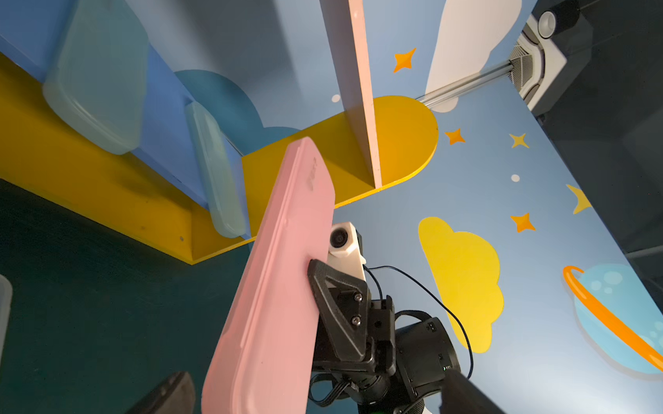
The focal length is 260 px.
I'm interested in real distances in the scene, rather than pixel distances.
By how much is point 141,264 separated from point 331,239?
33.1 centimetres

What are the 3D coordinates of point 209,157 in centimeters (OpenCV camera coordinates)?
(-18.9, -7.0, 40.2)

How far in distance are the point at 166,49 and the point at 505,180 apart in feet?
2.950

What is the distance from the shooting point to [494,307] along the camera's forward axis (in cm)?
71.0

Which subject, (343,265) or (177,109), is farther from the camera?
(177,109)

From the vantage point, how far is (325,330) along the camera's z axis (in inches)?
8.26

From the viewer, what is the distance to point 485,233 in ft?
2.516

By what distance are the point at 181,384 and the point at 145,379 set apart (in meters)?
0.379

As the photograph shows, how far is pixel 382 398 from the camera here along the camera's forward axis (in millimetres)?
254

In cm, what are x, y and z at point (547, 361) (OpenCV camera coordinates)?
(53.4, 35.8, 65.6)

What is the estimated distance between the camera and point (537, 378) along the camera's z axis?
64.9 cm

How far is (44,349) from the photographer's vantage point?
0.247 m

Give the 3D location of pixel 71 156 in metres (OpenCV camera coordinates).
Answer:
(-0.351, -0.063, 0.339)

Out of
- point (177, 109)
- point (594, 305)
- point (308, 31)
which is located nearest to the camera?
point (177, 109)

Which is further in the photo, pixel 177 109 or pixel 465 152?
pixel 465 152

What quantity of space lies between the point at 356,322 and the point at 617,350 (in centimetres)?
82.4

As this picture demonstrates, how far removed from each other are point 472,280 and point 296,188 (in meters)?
0.707

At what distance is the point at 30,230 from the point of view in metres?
0.274

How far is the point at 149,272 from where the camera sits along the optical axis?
1.346 feet

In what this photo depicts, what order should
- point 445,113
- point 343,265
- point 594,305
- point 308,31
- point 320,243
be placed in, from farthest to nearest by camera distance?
point 445,113, point 594,305, point 308,31, point 343,265, point 320,243

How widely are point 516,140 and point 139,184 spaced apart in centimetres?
97.2

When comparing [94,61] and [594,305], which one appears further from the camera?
[594,305]

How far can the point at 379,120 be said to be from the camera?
1.796ft
